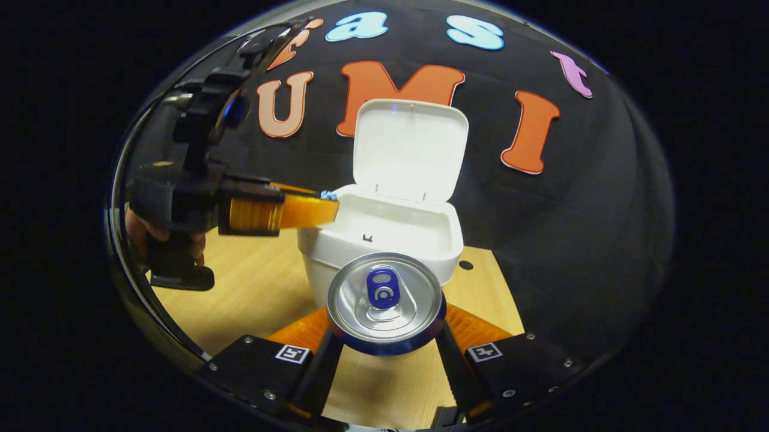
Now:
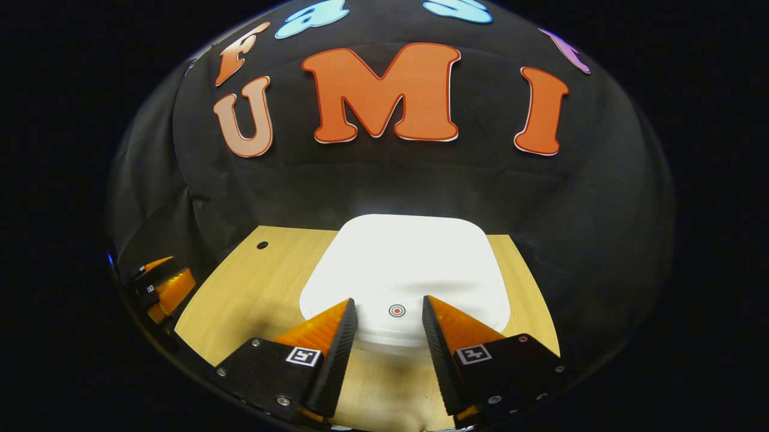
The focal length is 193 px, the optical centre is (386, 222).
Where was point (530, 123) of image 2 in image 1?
[517, 142]
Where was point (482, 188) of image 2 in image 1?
[467, 195]
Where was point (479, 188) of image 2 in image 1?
[464, 195]
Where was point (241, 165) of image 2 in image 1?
[265, 142]
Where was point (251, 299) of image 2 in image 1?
[238, 258]
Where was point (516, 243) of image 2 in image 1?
[498, 259]
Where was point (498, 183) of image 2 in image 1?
[482, 193]
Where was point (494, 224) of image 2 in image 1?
[476, 238]
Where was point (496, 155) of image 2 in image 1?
[483, 167]
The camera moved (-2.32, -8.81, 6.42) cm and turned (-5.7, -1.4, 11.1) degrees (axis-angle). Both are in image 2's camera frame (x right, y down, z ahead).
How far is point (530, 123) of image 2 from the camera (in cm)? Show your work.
In image 1: (517, 142)
Lens distortion: too large to triangulate
Depth ≈ 28.8 cm
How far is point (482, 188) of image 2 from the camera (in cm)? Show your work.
In image 1: (467, 195)
Lens distortion: too large to triangulate
Depth ≈ 45.6 cm
